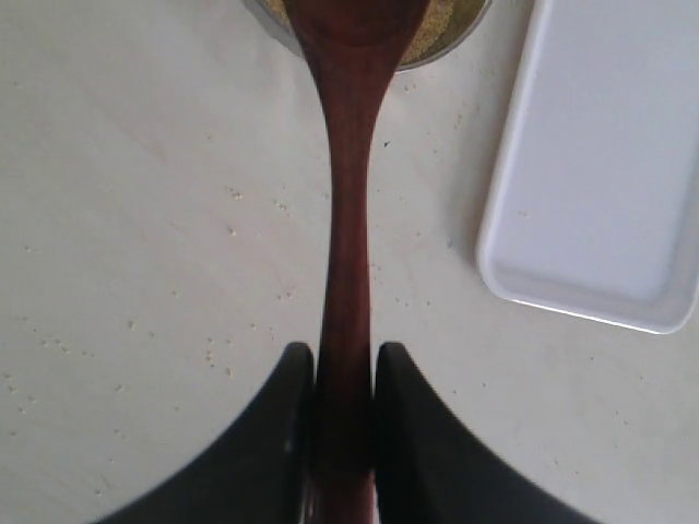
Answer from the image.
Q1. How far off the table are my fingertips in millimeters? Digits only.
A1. 185

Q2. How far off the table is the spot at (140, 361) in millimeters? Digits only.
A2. 0

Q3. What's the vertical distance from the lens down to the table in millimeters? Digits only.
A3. 295

